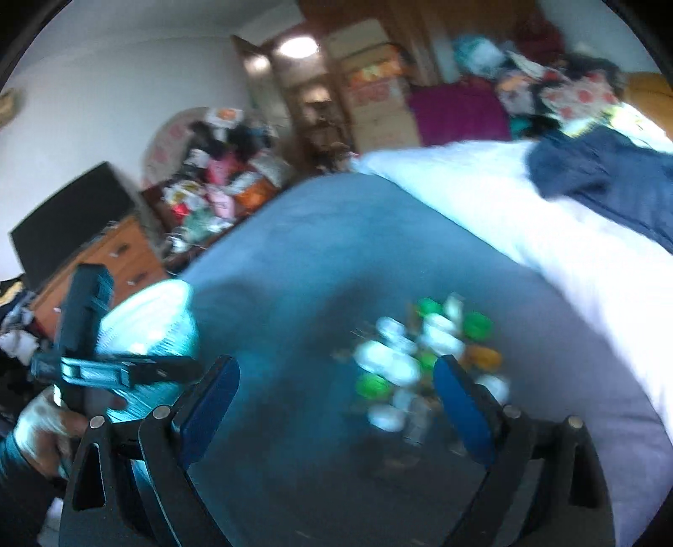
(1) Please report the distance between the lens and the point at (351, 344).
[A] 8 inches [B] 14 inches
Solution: [B]
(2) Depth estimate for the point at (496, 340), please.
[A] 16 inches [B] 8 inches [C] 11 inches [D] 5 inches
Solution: [C]
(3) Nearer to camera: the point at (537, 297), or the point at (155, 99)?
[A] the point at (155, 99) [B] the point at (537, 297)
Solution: [B]
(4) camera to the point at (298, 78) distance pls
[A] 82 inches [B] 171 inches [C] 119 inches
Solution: [A]
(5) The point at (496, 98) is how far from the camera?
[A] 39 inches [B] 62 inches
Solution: [A]
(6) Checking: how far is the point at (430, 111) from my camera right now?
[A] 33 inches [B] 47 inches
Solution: [B]
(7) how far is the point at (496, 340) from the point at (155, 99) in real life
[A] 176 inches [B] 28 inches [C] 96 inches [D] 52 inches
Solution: [C]
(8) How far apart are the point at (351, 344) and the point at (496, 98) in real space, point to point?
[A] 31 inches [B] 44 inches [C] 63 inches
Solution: [C]
